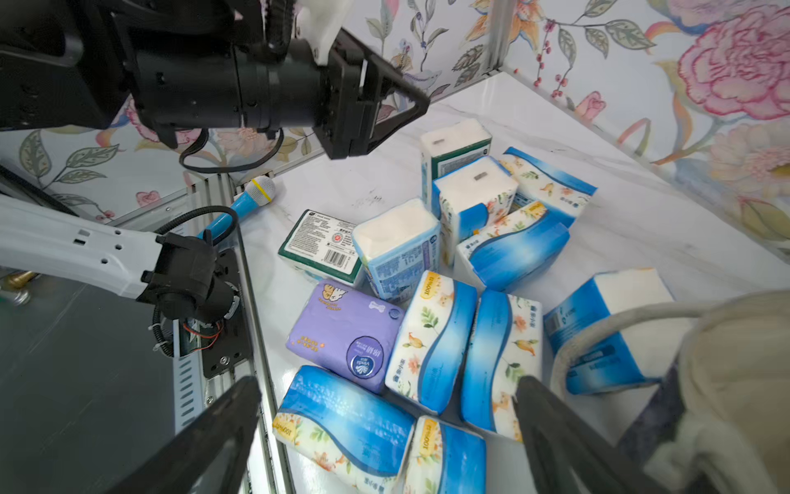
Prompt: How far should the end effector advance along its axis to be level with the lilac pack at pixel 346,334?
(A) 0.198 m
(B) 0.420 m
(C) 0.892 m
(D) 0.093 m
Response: (A)

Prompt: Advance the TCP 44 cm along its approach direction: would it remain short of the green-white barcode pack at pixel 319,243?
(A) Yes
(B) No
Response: (B)

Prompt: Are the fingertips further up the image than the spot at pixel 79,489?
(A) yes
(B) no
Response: (A)

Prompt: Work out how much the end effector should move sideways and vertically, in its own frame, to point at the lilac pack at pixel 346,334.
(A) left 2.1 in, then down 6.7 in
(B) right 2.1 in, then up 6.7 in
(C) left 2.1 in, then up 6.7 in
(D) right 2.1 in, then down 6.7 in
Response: (A)

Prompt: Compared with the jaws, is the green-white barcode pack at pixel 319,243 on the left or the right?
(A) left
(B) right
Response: (A)

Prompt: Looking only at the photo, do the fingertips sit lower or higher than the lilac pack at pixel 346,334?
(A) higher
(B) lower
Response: (B)

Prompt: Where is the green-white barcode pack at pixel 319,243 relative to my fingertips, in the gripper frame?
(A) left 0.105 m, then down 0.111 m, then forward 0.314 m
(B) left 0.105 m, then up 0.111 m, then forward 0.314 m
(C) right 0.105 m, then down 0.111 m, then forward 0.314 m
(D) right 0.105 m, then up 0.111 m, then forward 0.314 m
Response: (A)

